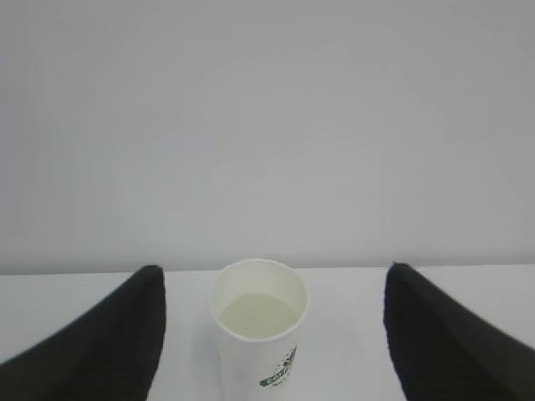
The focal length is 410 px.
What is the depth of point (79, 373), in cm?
6.9
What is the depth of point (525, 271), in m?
0.551
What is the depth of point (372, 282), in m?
0.519
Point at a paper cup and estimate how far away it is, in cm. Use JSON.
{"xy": [255, 365], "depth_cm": 30.8}
